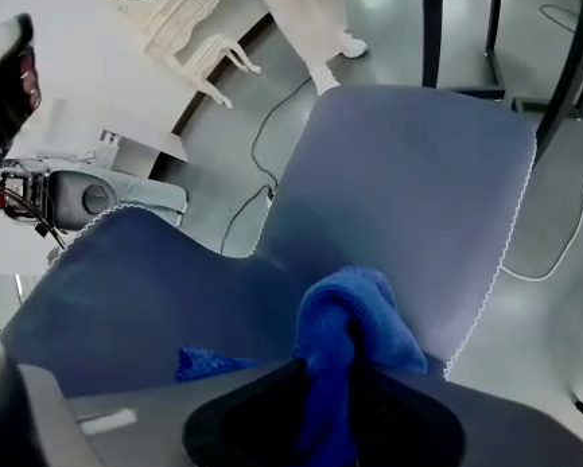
**Question:** Please report the distance between the lens and the spot at pixel (x=372, y=198).
**Answer:** 28.2 centimeters

**Question:** For this image, determine the depth of the spot at pixel (x=174, y=132).
**Answer:** 202.2 centimeters

**Question:** Distance of the spot at pixel (x=463, y=193) from the lens?
**Answer:** 20.8 centimeters

